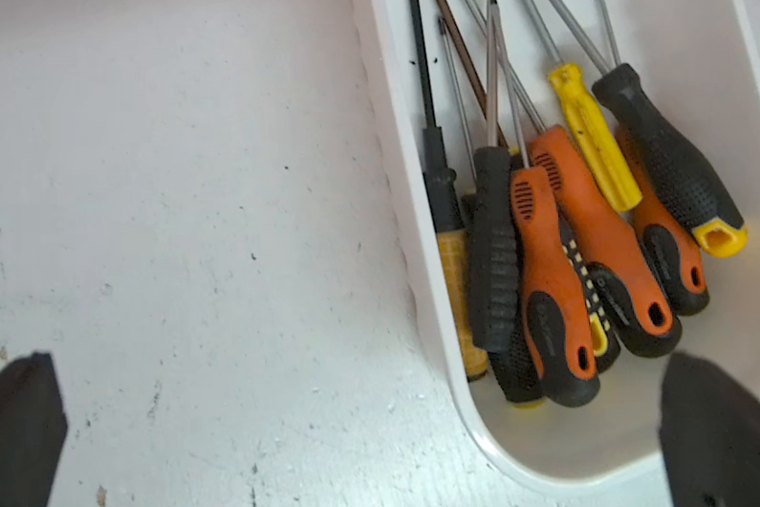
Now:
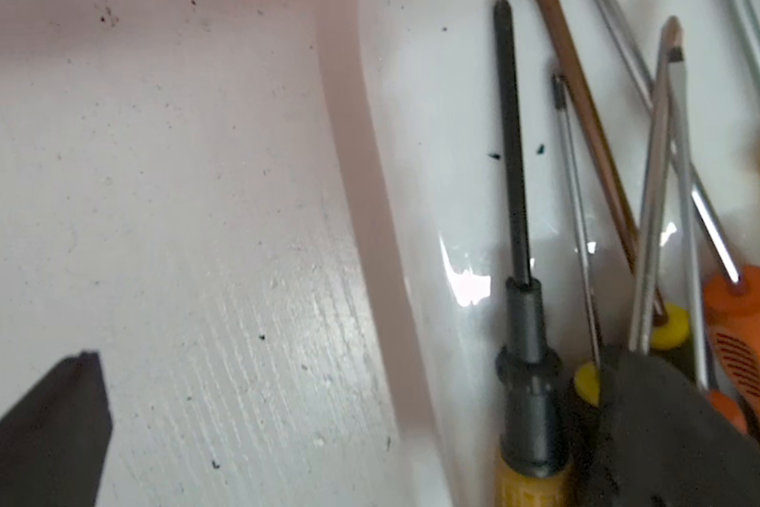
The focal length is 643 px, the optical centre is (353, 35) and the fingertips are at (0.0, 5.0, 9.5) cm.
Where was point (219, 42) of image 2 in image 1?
out of view
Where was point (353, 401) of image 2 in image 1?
[338, 212]
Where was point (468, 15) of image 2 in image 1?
out of view
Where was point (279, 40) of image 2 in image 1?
out of view
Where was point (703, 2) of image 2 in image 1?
out of view
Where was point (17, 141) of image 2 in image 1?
[160, 39]
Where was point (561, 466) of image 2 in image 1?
[460, 226]
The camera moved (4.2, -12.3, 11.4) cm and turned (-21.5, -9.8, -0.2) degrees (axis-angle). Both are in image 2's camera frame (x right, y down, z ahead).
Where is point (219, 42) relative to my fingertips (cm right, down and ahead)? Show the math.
Same point in image 1: out of view, so can't triangulate
Estimated depth: about 14.6 cm
Right of the camera = (x - centre x) * depth / focal length = (219 - 353) * 14.6 / 643 = -3.0 cm
Down from the camera = (y - centre y) * depth / focal length = (42 - 35) * 14.6 / 643 = 0.2 cm
Offset = (right, down, depth) - fingertips = (-3.0, 0.2, 14.6) - (0.0, 5.0, 9.5) = (-3.0, -4.8, 5.1) cm
Would closing now pinch that exact spot? no
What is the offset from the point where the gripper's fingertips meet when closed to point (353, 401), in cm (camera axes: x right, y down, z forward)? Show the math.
Same point in image 1: (338, 212)
Lens distortion: small
Corrected for the turn = (338, 212) rotated by (21.5, 9.8, 0.2) degrees = (449, -34)
Parallax in y = -34 - 401 = -435 px
Pixels from centre = -34 - 35 = -69 px
Depth = (focal length * move down - pixels from centre * move ahead) / parallax = (643 * (-12.3) - (-69) * 11.4) / (-435) = (-7908.9 - (-786.6)) / (-435) = -7122.3 / (-435) = 16.4 cm
Right of the camera: about 0.0 cm
Down from the camera: about 8.7 cm
Offset = (right, down, depth) - fingertips = (0.0, 8.7, 16.4) - (0.0, 5.0, 9.5) = (0.0, 3.7, 6.9) cm
Would closing now pinch that exact spot? no
